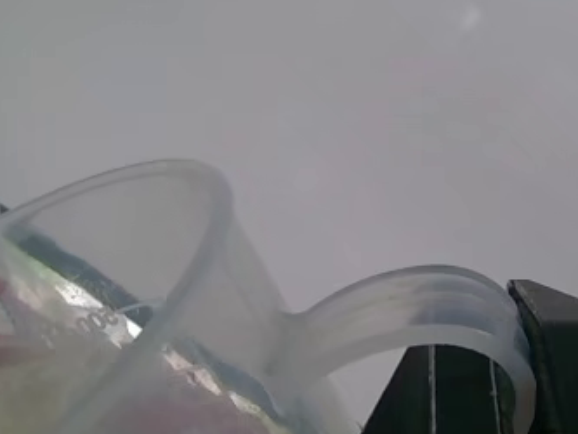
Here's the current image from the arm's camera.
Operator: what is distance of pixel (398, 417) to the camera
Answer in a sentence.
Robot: From the viewpoint of this photo, pixel (398, 417) is 6.8 centimeters away.
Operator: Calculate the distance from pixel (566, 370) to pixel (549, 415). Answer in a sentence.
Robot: Measured in 3D, the distance from pixel (566, 370) to pixel (549, 415) is 0.6 centimeters.
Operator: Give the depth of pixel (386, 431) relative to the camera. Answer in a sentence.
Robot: The estimated depth of pixel (386, 431) from the camera is 6.8 centimeters.
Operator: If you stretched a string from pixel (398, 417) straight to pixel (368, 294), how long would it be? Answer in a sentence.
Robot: The distance separating pixel (398, 417) and pixel (368, 294) is roughly 2.1 centimeters.
